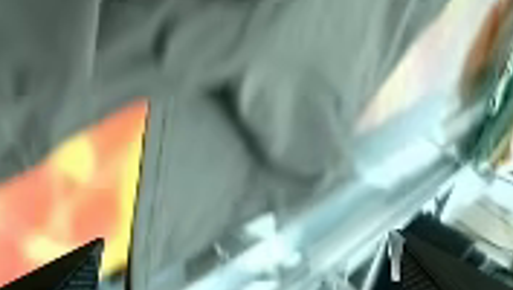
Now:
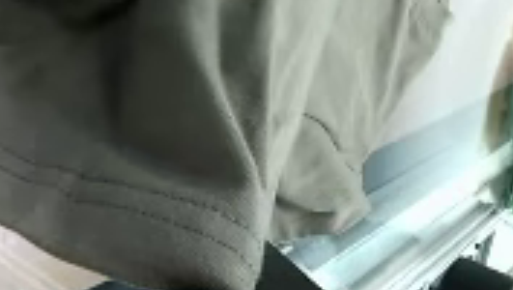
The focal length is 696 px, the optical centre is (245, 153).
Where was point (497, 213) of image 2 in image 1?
[459, 166]
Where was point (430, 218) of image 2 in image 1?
[397, 173]
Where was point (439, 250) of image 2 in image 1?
[398, 203]
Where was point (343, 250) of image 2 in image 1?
[311, 206]
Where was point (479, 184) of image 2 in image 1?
[447, 139]
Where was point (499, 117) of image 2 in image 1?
[476, 74]
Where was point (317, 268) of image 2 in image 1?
[284, 224]
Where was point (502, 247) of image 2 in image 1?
[457, 198]
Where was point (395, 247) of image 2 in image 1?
[360, 201]
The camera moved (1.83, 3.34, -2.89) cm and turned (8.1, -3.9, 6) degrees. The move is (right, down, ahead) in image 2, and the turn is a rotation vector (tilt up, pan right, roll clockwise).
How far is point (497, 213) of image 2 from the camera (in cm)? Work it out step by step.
Match in image 1: (459, 166)
Lens distortion: small
Corrected for the turn = (459, 166) rotated by (-8.1, 3.9, -6) degrees = (520, 241)
Shift in y = 241 - 213 = 28 px
Pixels from centre = 241 - 153 = 88 px
Depth = (focal length × move down - pixels from centre × move ahead) / shift = (696 × 3.34 - 88 × (-2.89)) / 28 = (2324.64 - (-254.32)) / 28 = 2578.96 / 28 = 92.1 cm
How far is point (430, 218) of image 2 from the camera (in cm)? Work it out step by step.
Match in image 1: (397, 173)
Lens distortion: small
Corrected for the turn = (397, 173) rotated by (-8.1, 3.9, -6) degrees = (456, 254)
Shift in y = 254 - 218 = 36 px
Pixels from centre = 254 - 153 = 101 px
Depth = (focal length × move down - pixels from centre × move ahead) / shift = (696 × 3.34 - 101 × (-2.89)) / 36 = (2324.64 - (-291.89)) / 36 = 2616.53 / 36 = 72.7 cm
